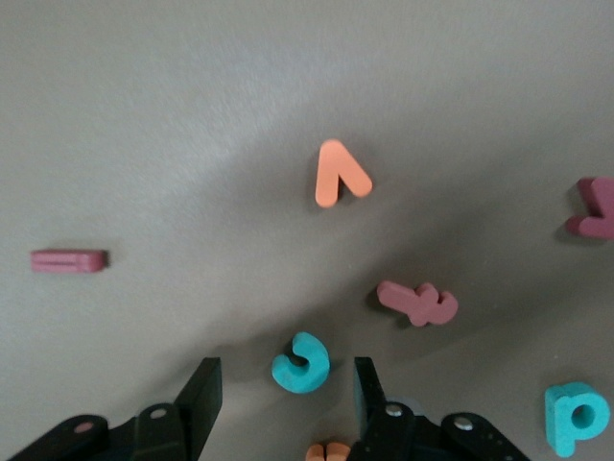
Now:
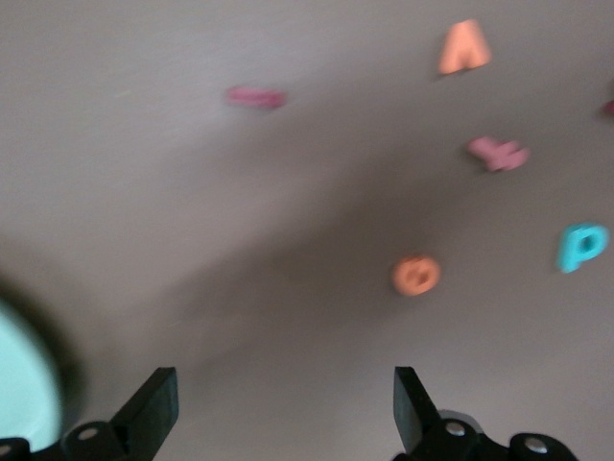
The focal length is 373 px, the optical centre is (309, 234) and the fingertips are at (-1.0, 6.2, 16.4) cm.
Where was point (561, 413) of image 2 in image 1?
out of view
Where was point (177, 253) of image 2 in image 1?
out of view
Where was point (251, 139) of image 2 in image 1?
[73, 309]
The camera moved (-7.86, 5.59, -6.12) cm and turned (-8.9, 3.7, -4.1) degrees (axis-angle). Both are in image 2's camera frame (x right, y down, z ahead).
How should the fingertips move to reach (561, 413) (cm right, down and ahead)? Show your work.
Same point in image 1: out of view, so can't triangulate
Depth ≈ 30.1 cm
Right of the camera ≈ 20.6 cm
Down from the camera ≈ 14.6 cm
From the fingertips = (right, down, depth) - fingertips = (20.6, 14.6, 30.1) - (-1.0, 6.2, 16.4) = (21.6, 8.4, 13.7) cm
Would the fingertips close on that exact spot? no
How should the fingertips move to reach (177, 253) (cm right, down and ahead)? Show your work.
Same point in image 1: out of view, so can't triangulate
Depth ≈ 23.5 cm
Right of the camera = (x - centre x) * depth / focal length = (177 - 309) * 23.5 / 373 = -8.3 cm
Down from the camera = (y - centre y) * depth / focal length = (253 - 234) * 23.5 / 373 = 1.2 cm
From the fingertips = (right, down, depth) - fingertips = (-8.3, 1.2, 23.5) - (-1.0, 6.2, 16.4) = (-7.3, -5.0, 7.1) cm
Would the fingertips close on that exact spot? no
